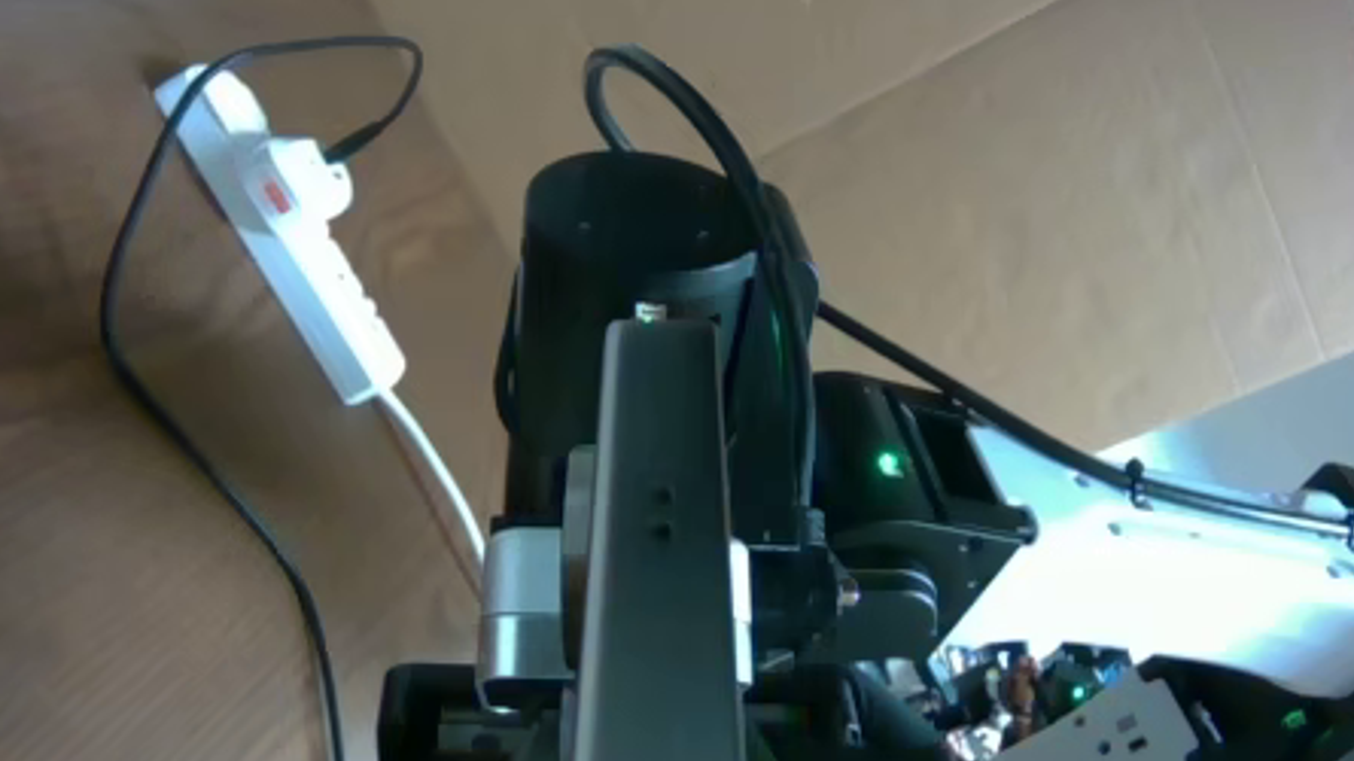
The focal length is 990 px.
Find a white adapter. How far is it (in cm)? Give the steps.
Pixel: (278, 187)
Edge pixels: (213, 80), (400, 373)
Apparent span = √((400 - 213)² + (373 - 80)²) = 348 px
True span ≈ 19.6 cm
Distance = focal length · true span / apparent span = 990 · 19.6 / 348 = 55.8 cm
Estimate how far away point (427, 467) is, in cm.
65.9
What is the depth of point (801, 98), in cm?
91.9
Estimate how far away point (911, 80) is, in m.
0.901
